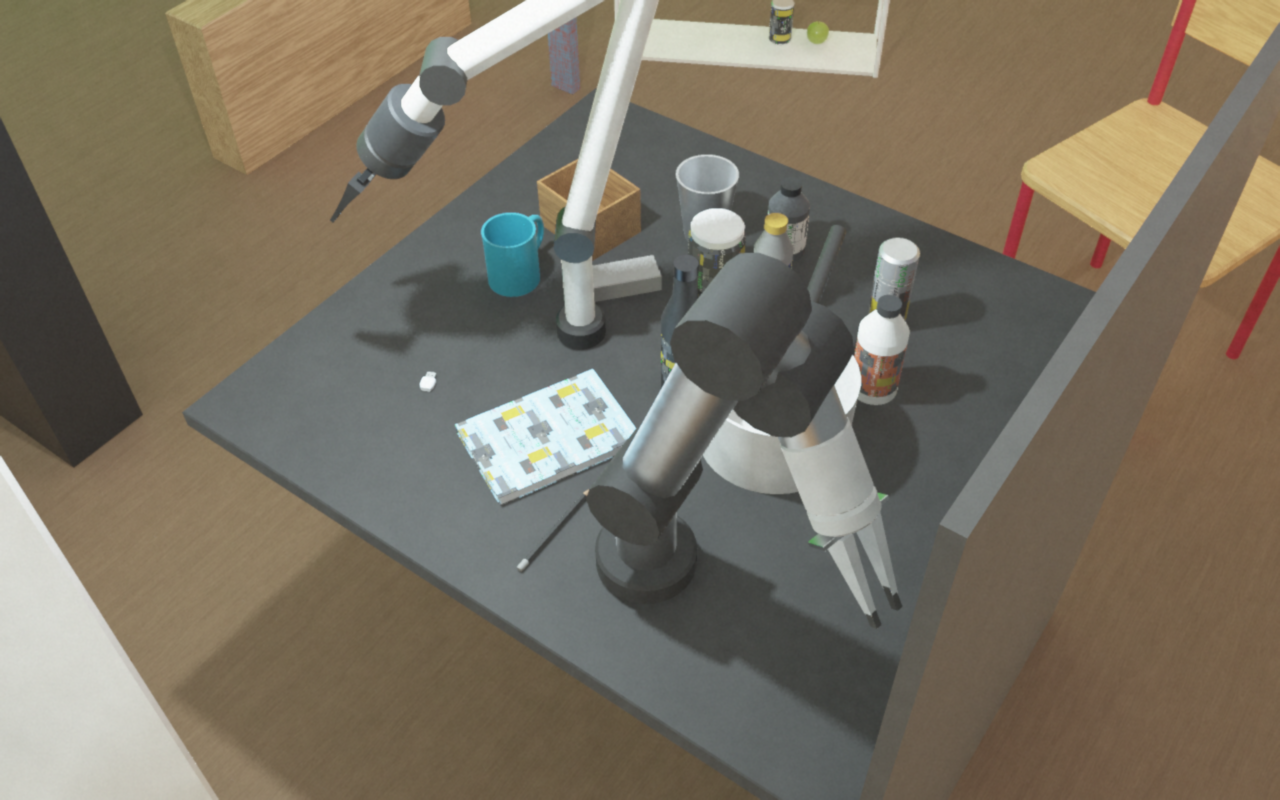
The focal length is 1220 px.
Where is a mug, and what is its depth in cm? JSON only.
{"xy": [516, 261], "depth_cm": 171.3}
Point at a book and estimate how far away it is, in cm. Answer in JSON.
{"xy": [545, 436], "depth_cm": 156.2}
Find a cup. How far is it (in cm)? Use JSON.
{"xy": [705, 180], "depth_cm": 182.0}
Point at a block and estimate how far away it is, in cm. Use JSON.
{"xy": [626, 278], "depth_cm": 174.1}
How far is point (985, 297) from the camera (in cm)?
174.9
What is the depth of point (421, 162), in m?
3.222
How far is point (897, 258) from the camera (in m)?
1.606
